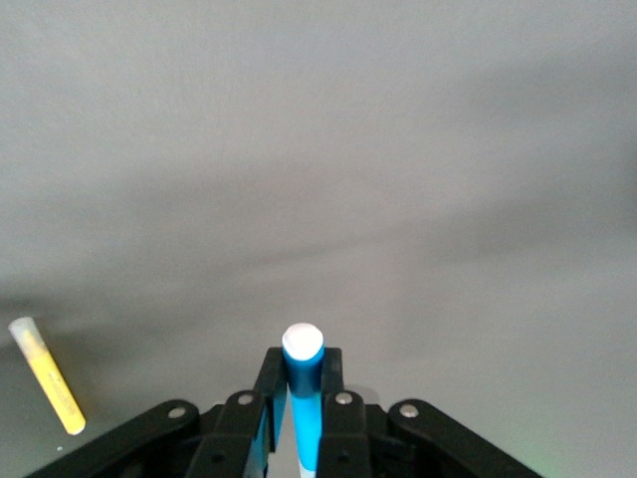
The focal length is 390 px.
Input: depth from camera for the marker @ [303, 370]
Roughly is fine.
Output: 15cm
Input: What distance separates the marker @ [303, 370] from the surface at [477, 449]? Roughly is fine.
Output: 7cm
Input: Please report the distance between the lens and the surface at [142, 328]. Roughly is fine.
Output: 33cm
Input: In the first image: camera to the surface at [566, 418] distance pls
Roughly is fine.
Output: 39cm
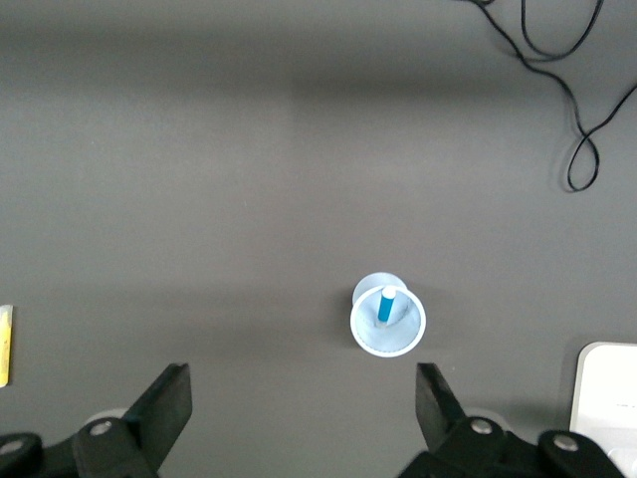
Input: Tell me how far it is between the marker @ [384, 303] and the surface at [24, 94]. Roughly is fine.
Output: 59cm
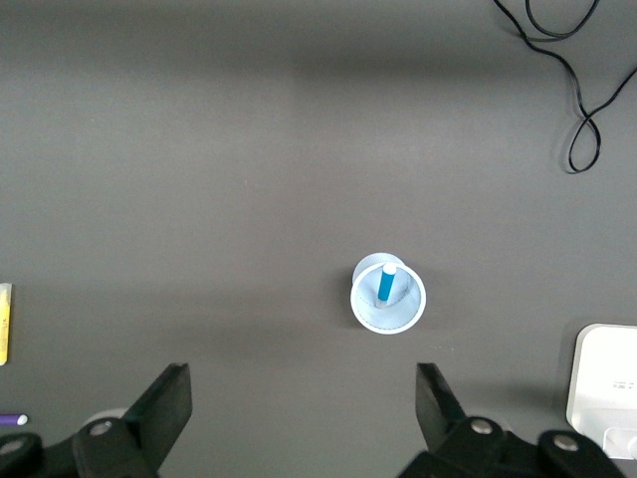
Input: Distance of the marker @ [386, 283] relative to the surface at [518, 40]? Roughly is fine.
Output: 37cm
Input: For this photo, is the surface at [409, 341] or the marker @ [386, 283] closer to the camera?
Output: The marker @ [386, 283]
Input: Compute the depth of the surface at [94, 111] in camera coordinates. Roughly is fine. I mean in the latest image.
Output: 55cm
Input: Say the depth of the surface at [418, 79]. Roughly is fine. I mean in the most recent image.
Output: 52cm
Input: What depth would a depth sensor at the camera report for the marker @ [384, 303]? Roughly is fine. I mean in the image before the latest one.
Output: 48cm
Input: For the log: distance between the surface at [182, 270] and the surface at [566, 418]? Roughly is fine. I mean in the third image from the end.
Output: 40cm
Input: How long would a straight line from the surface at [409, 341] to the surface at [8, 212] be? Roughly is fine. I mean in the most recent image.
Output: 64cm
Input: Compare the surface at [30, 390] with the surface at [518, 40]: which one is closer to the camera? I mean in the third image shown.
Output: The surface at [518, 40]
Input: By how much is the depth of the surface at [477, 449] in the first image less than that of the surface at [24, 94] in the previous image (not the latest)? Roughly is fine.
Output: 46cm
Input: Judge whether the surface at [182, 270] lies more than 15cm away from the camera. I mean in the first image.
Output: Yes
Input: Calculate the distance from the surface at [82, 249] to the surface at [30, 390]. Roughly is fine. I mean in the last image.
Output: 26cm
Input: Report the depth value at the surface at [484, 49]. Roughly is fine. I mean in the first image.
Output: 24cm
